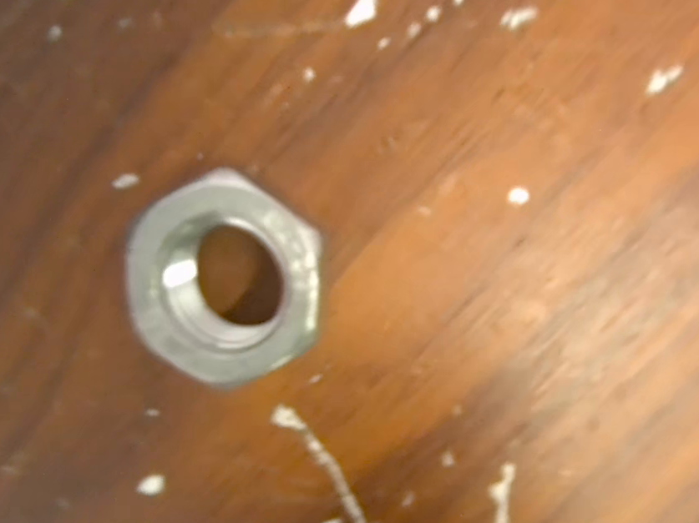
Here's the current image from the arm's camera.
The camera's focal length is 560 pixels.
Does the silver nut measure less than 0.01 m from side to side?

Nope

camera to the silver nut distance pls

Roughly 0.07 m.

